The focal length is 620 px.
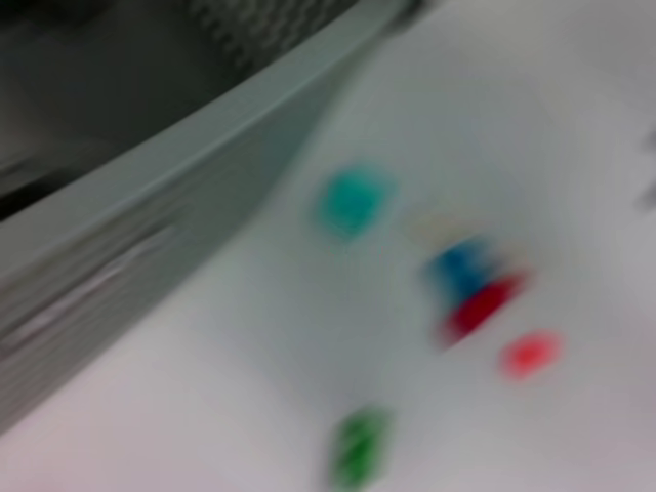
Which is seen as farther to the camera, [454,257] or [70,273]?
[454,257]

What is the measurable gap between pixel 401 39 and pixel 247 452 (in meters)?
0.280

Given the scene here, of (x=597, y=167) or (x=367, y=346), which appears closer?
(x=367, y=346)

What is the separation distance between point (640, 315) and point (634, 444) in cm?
8.3

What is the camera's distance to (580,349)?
1.174ft

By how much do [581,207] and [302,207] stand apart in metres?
0.194

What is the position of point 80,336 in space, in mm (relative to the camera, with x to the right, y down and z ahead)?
(-81, 29, 211)

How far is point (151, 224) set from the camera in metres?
0.172

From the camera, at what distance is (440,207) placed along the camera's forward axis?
36.4 cm

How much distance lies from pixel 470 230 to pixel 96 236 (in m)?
0.259

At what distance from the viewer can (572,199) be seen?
40.7 centimetres

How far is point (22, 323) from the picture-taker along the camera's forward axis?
0.153 metres

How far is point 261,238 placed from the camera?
314 millimetres

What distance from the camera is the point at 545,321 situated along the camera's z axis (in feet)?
1.172

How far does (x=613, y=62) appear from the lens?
0.478 m

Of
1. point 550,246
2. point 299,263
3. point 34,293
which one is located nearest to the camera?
point 34,293

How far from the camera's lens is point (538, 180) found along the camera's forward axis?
403mm

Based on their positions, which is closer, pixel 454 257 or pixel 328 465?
pixel 328 465

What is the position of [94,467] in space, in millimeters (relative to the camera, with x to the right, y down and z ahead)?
(-88, 85, 245)

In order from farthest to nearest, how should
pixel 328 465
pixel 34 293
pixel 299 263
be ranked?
pixel 299 263, pixel 328 465, pixel 34 293

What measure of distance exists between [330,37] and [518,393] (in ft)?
0.762

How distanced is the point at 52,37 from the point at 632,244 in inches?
14.41

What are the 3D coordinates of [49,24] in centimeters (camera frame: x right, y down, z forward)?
(-13.9, -11.5, 32.2)
